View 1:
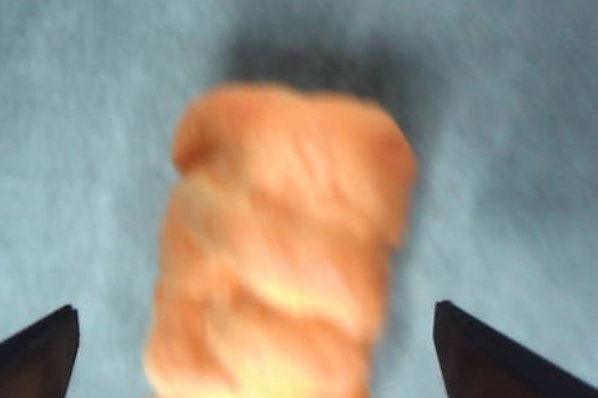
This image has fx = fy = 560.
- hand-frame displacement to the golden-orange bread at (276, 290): 0.003 m right, 0.011 m up and 0.005 m back
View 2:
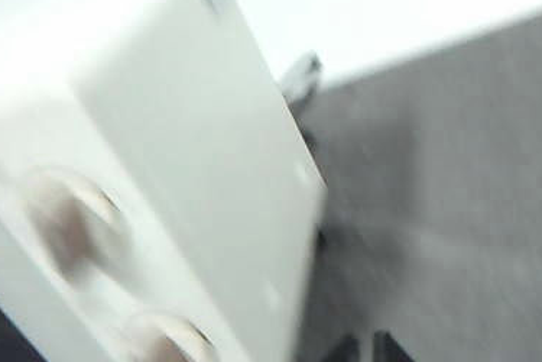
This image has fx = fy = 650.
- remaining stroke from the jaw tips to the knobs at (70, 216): 0.131 m
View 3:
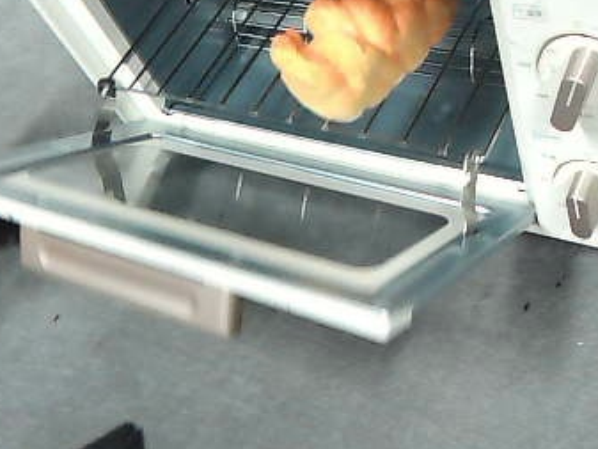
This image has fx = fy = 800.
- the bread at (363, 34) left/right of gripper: Left
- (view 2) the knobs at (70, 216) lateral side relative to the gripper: Left
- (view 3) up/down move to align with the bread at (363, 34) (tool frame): 0.033 m up
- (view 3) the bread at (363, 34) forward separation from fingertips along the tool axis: 0.285 m
